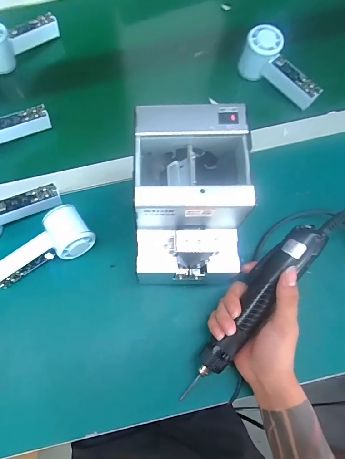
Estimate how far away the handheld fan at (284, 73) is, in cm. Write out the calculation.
Edges: (243, 47), (322, 90)
Real size ≈ 14.9 cm
Size in the image = √((322 − 243)² + (90 − 47)²) = 90 px
Focal length ≈ 290 px
Depth = focal length × real size ÷ size in the image = 290 × 14.9 ÷ 90 = 48.0 cm
